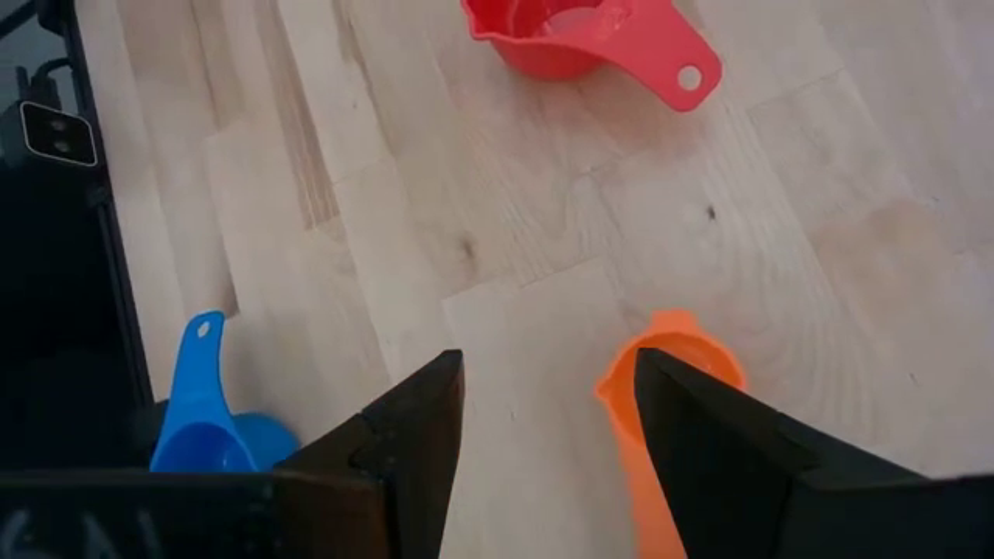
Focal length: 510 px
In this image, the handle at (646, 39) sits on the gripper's right.
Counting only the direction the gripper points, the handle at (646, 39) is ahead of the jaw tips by 14.5 centimetres.
